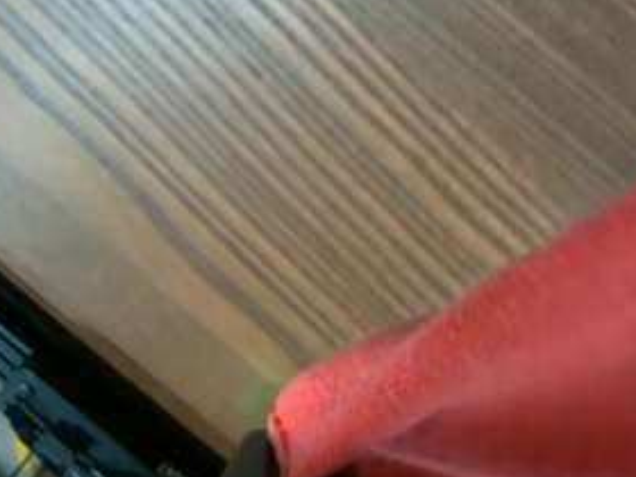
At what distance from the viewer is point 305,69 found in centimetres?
18.9

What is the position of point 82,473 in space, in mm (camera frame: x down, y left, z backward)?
(117, 117, -368)

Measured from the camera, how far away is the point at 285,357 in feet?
0.915

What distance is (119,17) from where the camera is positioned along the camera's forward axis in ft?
0.677

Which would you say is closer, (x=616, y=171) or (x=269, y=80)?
(x=616, y=171)

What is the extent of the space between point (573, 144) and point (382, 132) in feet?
0.157

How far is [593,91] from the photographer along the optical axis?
159 millimetres

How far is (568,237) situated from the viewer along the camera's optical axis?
0.184 meters

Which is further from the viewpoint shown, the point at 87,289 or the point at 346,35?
the point at 87,289

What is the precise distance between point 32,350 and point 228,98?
7.48 inches

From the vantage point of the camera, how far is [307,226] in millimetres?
227

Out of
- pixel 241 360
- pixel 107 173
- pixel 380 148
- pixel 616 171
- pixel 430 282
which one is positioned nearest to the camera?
pixel 616 171

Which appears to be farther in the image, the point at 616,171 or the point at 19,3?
the point at 19,3

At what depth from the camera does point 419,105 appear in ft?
0.595

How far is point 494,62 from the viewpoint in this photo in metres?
0.165

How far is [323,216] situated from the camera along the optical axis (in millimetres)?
221

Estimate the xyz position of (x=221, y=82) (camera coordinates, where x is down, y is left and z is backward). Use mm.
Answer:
(-44, 27, -206)

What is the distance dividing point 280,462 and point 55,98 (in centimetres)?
19.3

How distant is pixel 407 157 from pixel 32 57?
12.9 centimetres

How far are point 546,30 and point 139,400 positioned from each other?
26.9 cm

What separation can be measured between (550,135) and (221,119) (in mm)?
94

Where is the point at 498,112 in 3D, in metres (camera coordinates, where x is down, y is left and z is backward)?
(-0.030, -0.042, -0.173)

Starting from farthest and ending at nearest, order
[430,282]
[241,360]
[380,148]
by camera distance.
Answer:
1. [241,360]
2. [430,282]
3. [380,148]
